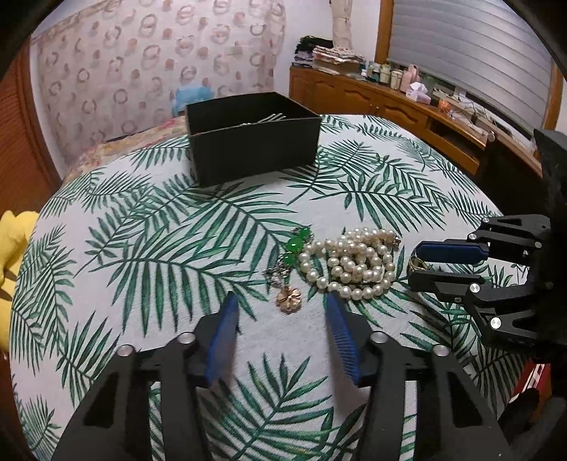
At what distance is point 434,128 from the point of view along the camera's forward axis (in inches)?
35.28

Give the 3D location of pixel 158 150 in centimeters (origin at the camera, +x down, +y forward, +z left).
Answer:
(-12.8, 25.2, 17.6)

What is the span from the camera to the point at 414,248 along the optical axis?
0.538ft

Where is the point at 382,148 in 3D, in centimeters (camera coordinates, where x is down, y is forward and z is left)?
(-13.8, 28.0, -14.7)

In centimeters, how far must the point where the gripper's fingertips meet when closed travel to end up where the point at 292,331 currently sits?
2.1

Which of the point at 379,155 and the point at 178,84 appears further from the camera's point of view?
the point at 178,84

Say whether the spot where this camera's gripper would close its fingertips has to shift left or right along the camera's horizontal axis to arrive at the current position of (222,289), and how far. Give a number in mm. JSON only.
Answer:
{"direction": "left", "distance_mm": 39}

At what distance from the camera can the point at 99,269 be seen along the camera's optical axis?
133 millimetres

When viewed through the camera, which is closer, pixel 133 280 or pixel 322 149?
pixel 133 280

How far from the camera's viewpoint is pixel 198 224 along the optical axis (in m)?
0.169

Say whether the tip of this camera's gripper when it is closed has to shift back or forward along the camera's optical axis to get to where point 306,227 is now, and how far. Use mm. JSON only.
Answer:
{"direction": "forward", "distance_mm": 41}

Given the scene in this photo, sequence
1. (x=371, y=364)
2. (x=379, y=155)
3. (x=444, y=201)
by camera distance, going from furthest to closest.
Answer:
1. (x=379, y=155)
2. (x=444, y=201)
3. (x=371, y=364)

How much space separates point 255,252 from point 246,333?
0.059 metres

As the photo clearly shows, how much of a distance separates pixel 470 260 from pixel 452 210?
0.380 ft

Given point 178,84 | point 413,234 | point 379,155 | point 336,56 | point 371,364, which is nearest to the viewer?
point 371,364

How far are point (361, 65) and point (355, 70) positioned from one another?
0.307 feet

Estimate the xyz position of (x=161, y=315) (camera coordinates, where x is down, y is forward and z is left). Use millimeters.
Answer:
(47, 119, 79)

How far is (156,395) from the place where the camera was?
0.086 metres

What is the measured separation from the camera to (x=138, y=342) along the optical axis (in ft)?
0.344

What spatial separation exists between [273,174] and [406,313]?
0.574 ft

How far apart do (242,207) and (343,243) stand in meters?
0.090

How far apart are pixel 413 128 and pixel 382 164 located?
1120mm

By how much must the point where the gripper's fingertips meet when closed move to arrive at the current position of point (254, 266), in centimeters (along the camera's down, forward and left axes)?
(-1.8, 1.6, 2.0)

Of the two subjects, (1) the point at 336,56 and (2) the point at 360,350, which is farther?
(1) the point at 336,56

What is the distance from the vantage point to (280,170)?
0.221 metres

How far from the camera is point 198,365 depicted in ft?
0.213

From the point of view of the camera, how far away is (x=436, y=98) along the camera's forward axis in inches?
38.21
